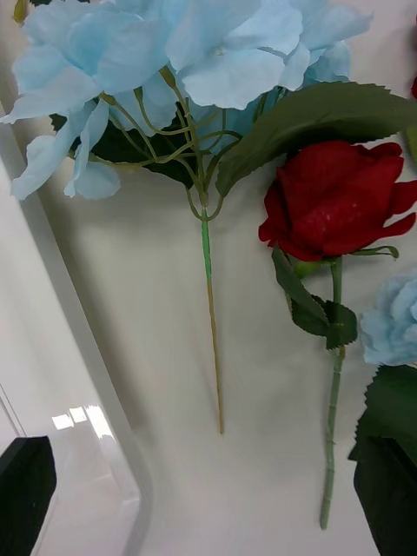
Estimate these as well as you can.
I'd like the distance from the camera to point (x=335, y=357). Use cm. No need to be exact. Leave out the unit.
26

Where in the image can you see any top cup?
not in frame

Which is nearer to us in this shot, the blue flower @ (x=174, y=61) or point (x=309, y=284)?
blue flower @ (x=174, y=61)

